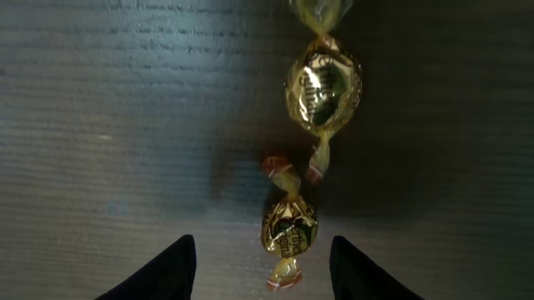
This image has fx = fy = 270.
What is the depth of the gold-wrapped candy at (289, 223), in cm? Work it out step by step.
Real size ≈ 2.0 cm
Edges: (262, 223), (317, 224)
Size in pixels = √((317 - 262)² + (224 - 223)²) = 55 px
Depth = focal length × real size / size in pixels = 270 × 2.0 / 55 = 9.8 cm
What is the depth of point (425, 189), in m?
0.105
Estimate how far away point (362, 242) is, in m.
0.117
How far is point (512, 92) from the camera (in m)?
0.088
